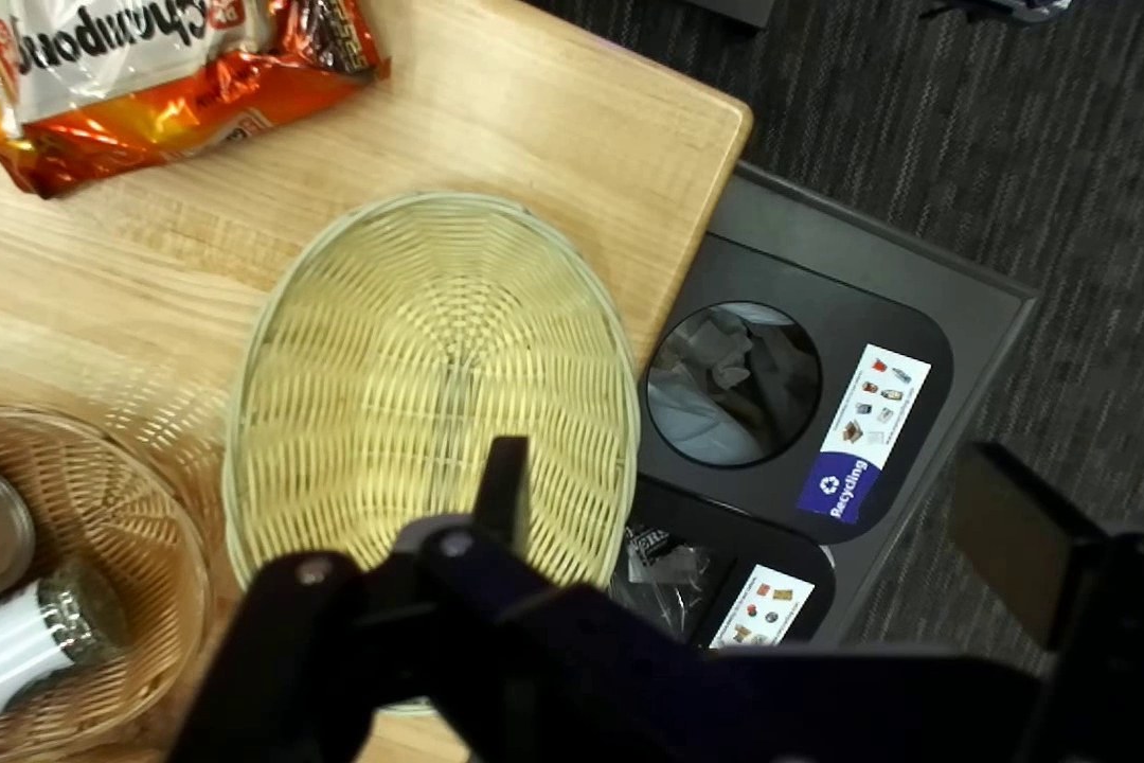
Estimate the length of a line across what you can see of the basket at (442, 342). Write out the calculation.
Real size ≈ 15.9 cm
Opposite edges: (237, 389), (636, 389)
Size in pixels = 636 - 237 = 399 px
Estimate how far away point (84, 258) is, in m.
0.34
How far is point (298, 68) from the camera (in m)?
0.29
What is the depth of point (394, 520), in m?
0.38
